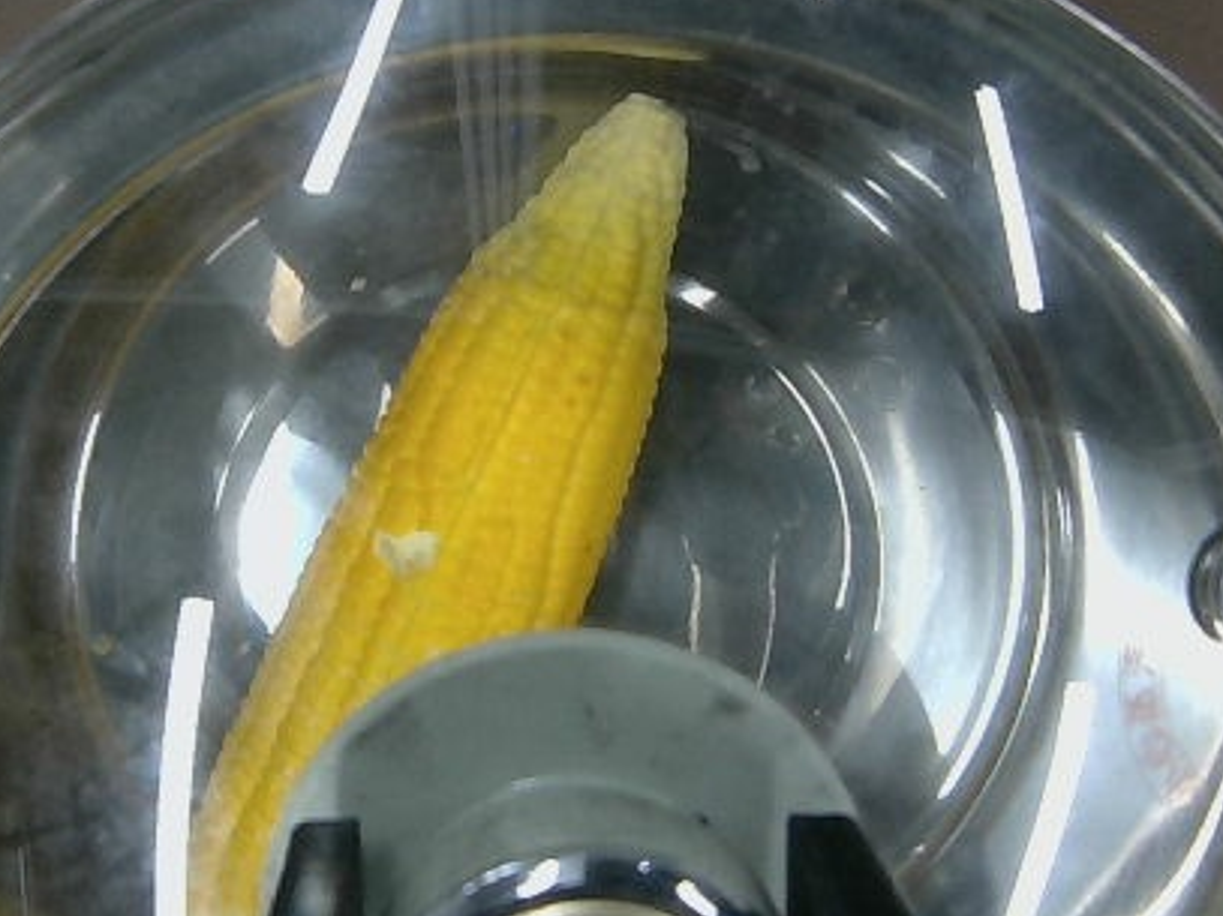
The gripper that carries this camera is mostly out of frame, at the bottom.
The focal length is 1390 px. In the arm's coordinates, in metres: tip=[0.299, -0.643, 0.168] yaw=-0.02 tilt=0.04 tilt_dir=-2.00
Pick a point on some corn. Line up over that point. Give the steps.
Corn: pixel (467, 539)
Going straight down, the gripper lands at: (574, 902)
Offset right in the picture ≈ -0.014 m
Offset up in the picture ≈ 0.026 m
Picture right, in the arm's axes = (cos(yaw), sin(yaw)) = (cos(-0.02), sin(-0.02)) = (1.000, -0.020)
Picture up, in the arm's axes = (-sin(yaw), cos(yaw)) = (0.020, 1.000)
Move = offset right * picture right + offset up * picture up = -0.014 * (1.000, -0.020) + 0.026 * (0.020, 1.000) = (-0.013, 0.026) m
Target = tip + move = (0.299, -0.643) + (-0.013, 0.026) = (0.286, -0.617) m
Distance to move = sqrt((-0.013)^2 + 0.026^2) = 0.029 m
Lined up to begin with (within 0.02 m)? 0.029 >= 0.02, so no
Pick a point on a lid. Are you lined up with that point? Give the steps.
Lid: pixel (1002, 451)
Going straight down, the gripper lands at: (574, 902)
Offset right in the picture ≈ 0.084 m
Offset up in the picture ≈ 0.034 m
Picture right, in the arm's axes = (cos(yaw), sin(yaw)) = (cos(-0.02), sin(-0.02)) = (1.000, -0.020)
Picture up, in the arm's axes = (-sin(yaw), cos(yaw)) = (0.020, 1.000)
Move = offset right * picture right + offset up * picture up = 0.084 * (1.000, -0.020) + 0.034 * (0.020, 1.000) = (0.085, 0.032) m
Target = tip + move = (0.299, -0.643) + (0.085, 0.032) = (0.384, -0.611) m
Distance to move = sqrt(0.085^2 + 0.032^2) = 0.091 m
Lined up (within 0.02 m)? 0.091 >= 0.02, so no
